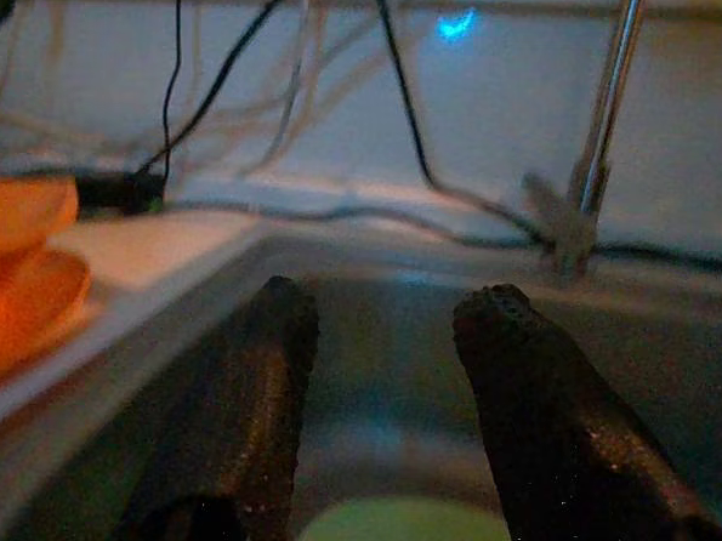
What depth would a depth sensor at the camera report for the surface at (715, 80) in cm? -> Depth: 37.4 centimetres.
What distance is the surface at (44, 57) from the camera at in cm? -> It's roughly 49.2 centimetres from the lens.
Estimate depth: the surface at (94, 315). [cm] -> The surface at (94, 315) sits about 28.8 centimetres away.
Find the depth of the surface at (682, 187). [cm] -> Around 41.0 centimetres.
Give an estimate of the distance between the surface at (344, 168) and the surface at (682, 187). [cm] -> That's roughly 29.6 centimetres.
